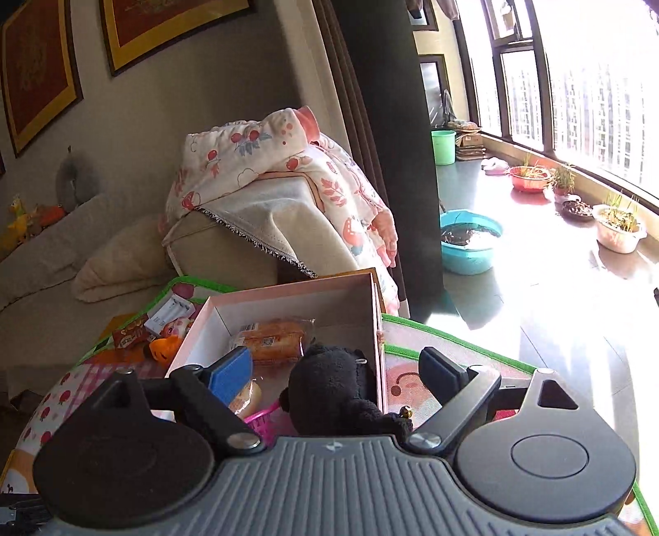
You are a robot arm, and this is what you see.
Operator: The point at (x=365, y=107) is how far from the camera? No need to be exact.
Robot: 74 centimeters.
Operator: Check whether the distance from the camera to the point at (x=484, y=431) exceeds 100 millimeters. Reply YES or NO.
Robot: NO.
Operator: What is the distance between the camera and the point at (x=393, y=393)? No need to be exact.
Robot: 26 centimeters.
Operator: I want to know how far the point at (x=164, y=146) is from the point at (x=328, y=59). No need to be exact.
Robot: 84 centimeters.
